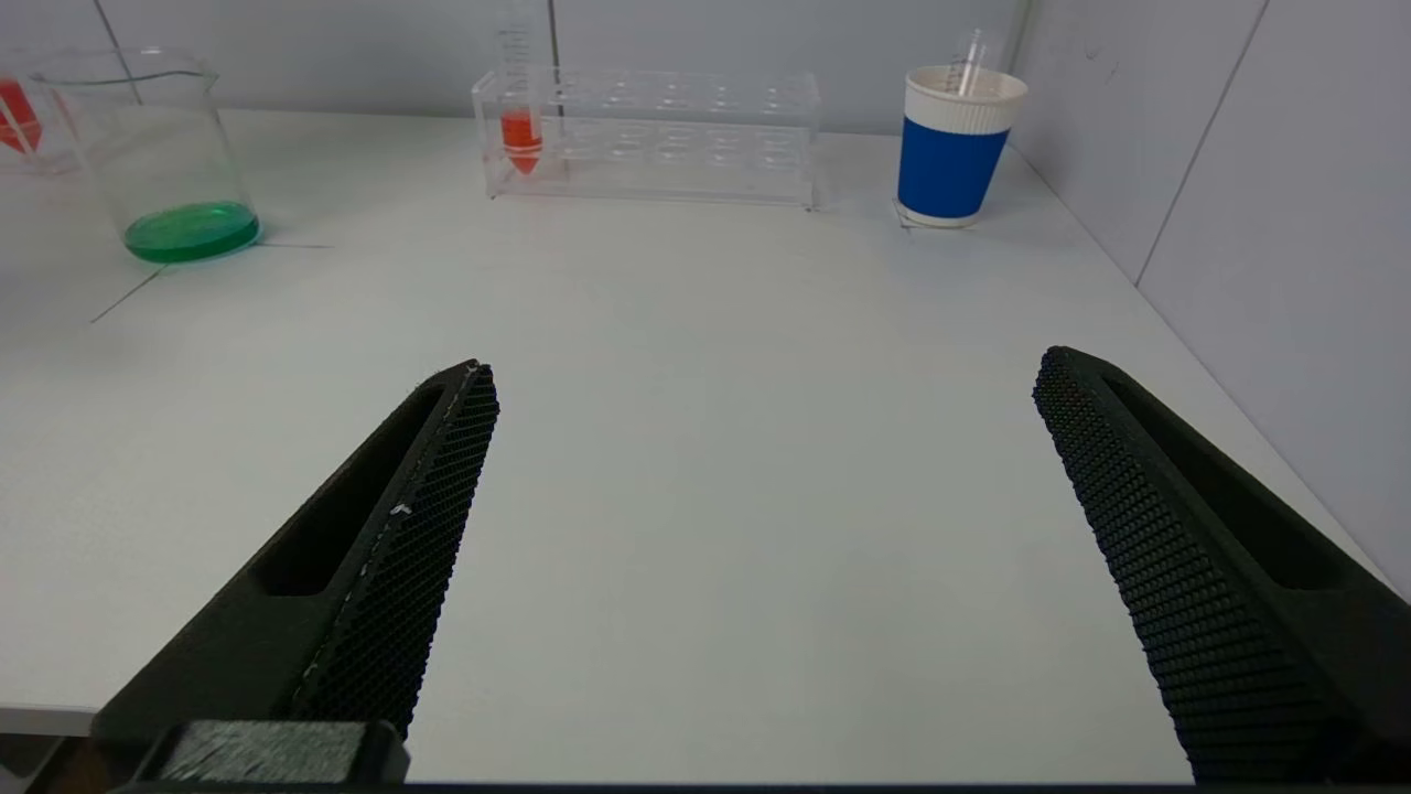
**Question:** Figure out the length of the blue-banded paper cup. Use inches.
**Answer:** 3.5 in.

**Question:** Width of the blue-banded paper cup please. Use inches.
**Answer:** 2.5 in.

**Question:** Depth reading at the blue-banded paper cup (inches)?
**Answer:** 17.8 in.

